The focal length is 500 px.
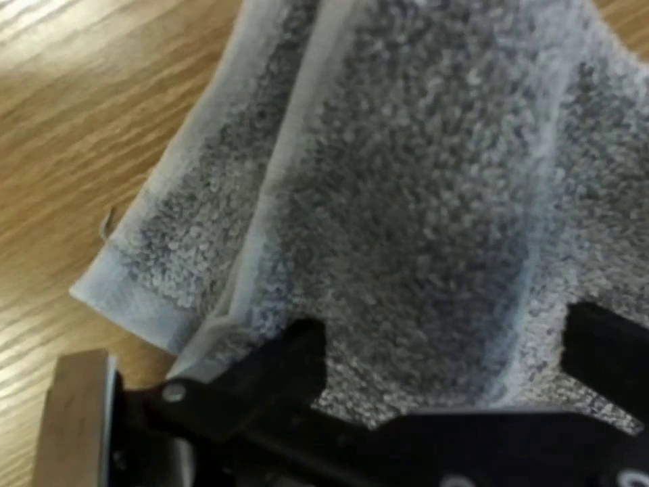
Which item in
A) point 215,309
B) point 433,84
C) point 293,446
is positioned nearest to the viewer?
point 293,446

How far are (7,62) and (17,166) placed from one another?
2.6cm

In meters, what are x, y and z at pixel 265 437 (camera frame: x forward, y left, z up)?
(0.091, 0.011, -0.035)

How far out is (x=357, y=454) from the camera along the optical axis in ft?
0.258

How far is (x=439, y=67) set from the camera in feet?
0.411

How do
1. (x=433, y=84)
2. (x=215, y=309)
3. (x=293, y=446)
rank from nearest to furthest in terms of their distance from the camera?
1. (x=293, y=446)
2. (x=433, y=84)
3. (x=215, y=309)

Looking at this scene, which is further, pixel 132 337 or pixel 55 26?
pixel 132 337

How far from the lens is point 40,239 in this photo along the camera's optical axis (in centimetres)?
14.6

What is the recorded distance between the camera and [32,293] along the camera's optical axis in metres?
0.152

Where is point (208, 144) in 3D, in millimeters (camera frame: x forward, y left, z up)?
(137, 31, 27)

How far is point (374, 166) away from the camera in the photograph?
0.134 metres

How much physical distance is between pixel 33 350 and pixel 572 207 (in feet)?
0.562

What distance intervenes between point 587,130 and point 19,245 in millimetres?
166

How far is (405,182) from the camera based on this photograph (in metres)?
0.134

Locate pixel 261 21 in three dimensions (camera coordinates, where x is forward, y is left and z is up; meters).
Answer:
(0.127, 0.016, 0.056)

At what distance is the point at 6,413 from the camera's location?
16.6 centimetres

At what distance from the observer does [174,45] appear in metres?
0.131

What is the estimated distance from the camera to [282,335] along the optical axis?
125mm

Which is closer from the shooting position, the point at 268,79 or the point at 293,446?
the point at 293,446

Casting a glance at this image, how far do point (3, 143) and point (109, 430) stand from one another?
0.088 m

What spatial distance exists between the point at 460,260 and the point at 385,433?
71 mm

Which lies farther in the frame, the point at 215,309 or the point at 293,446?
the point at 215,309

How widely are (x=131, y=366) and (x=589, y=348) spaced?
5.45 inches
